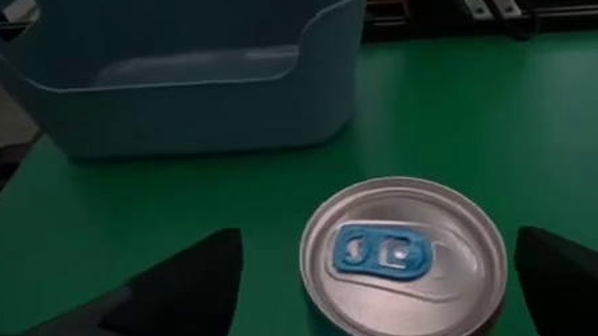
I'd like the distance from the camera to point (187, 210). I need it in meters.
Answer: Roughly 0.32 meters.
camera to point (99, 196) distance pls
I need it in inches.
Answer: I'd say 13 inches.
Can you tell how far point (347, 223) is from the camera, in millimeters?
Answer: It's 118 millimeters away.
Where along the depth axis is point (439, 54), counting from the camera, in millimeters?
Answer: Roughly 436 millimeters.
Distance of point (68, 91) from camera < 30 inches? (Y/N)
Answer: Y
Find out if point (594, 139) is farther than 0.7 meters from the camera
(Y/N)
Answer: N
